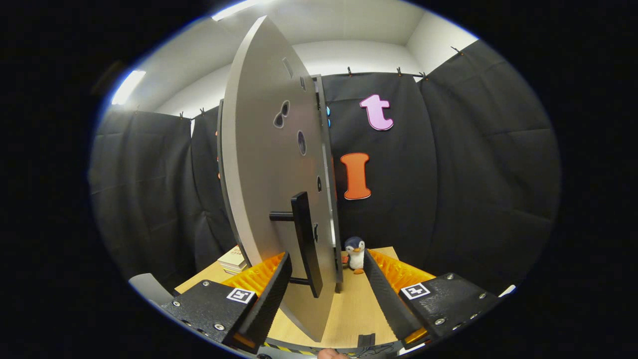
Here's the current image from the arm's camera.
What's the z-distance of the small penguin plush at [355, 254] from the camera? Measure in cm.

72.1 cm.

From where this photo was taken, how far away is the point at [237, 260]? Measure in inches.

26.4 in.

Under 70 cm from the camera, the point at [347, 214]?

No.

